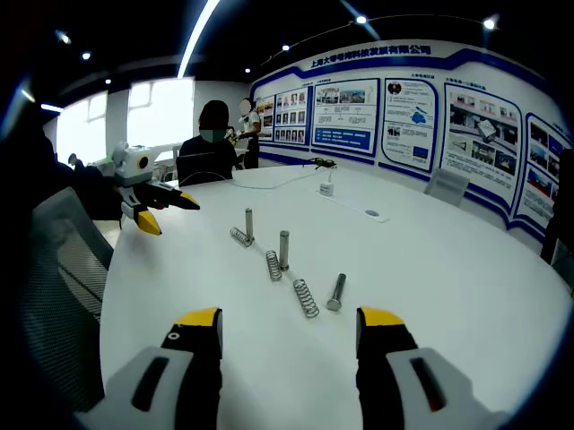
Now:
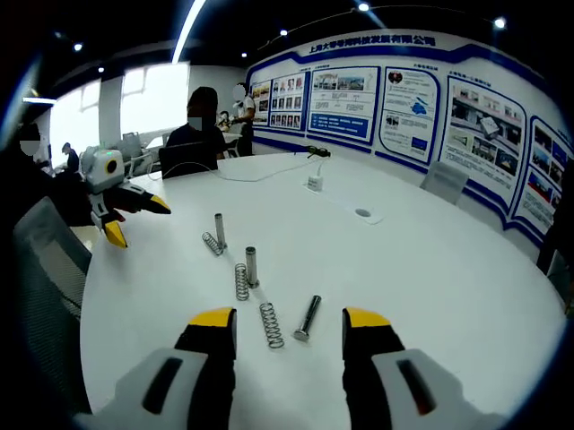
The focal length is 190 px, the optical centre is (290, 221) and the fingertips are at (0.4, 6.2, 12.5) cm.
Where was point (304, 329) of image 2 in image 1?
[336, 299]
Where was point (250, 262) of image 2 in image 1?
[284, 245]
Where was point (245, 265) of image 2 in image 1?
[276, 251]
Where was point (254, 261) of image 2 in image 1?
[287, 244]
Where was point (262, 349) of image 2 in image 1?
[298, 319]
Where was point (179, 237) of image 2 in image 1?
[206, 233]
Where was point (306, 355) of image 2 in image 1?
[337, 323]
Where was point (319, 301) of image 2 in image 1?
[344, 279]
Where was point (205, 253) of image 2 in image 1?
[234, 246]
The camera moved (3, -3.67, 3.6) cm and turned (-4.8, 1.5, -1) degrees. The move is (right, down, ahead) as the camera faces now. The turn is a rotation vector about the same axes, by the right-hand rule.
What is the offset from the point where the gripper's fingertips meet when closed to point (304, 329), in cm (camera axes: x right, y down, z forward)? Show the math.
In image 1: (336, 299)
Lens distortion: too large to triangulate
Depth by eye ≈ 16.8 cm
Right of the camera ≈ 1.4 cm
Down from the camera ≈ 10.9 cm
Offset = (right, down, depth) - fingertips = (1.4, 10.9, 16.8) - (0.4, 6.2, 12.5) = (1.0, 4.7, 4.3) cm
Would closing now pinch that exact spot? no
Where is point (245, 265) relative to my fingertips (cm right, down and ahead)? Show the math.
In image 1: (276, 251)
Lens distortion: small
With the camera's turn undone = (276, 251) rotated by (4.8, -1.5, 1) degrees = (271, 235)
Disparity in y = 235 - 265 = -30 px
Pixels from centre = 235 - 221 = 14 px
Depth = (focal length · move down - pixels from centre · move ahead) / disparity = (190 · (-3.67) - 14 · 3.6) / (-30) = (-697.3 - 50.4) / (-30) = -747.7 / (-30) = 24.9 cm
Right of the camera ≈ -6.1 cm
Down from the camera ≈ 6.1 cm
Offset = (right, down, depth) - fingertips = (-6.1, 6.1, 24.9) - (0.4, 6.2, 12.5) = (-6.5, -0.1, 12.4) cm
Would closing now pinch that exact spot? no
